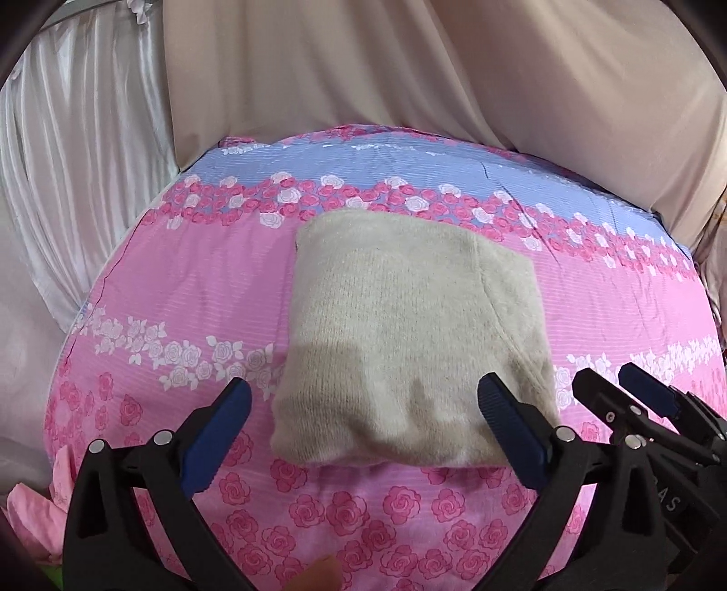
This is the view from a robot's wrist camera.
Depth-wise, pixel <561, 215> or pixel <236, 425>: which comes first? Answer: pixel <236, 425>
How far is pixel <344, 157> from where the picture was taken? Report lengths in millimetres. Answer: 446 mm
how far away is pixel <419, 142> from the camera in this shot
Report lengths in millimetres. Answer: 519 mm
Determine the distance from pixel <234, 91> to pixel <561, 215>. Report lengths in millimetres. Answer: 686 mm
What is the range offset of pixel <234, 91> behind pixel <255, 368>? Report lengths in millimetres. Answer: 172 mm
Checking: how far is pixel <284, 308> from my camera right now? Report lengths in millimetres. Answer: 277 mm
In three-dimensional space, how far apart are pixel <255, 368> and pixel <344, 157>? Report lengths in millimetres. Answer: 379 mm
